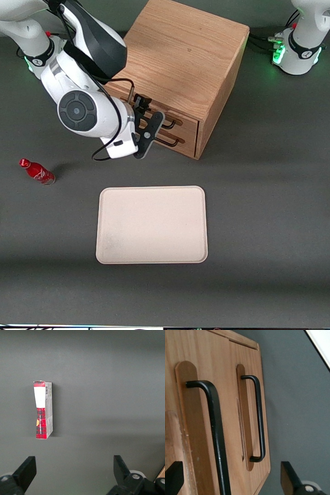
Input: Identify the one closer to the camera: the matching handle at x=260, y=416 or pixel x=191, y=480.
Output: Pixel x=191, y=480
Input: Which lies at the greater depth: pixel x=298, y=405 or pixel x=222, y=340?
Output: Pixel x=298, y=405
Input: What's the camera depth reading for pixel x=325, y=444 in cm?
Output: 40.0 cm
